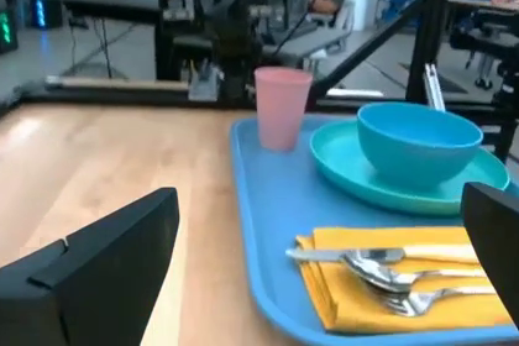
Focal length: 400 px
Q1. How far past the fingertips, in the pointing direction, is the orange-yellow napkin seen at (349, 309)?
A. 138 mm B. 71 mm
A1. A

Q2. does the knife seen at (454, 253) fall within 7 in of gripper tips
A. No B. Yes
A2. A

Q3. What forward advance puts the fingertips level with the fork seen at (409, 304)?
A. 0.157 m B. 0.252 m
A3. A

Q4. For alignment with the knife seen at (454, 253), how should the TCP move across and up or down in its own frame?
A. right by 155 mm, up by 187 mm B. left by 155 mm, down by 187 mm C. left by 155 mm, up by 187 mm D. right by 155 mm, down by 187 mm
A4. D

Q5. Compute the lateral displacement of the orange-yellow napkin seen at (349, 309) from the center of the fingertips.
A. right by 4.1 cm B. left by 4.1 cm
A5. A

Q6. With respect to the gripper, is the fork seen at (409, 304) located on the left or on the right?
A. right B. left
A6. A

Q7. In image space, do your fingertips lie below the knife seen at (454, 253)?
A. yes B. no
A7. B

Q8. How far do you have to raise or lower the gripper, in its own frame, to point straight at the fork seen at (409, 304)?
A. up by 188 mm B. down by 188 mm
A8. B

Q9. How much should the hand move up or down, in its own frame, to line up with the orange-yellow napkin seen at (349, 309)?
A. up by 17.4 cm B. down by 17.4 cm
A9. B

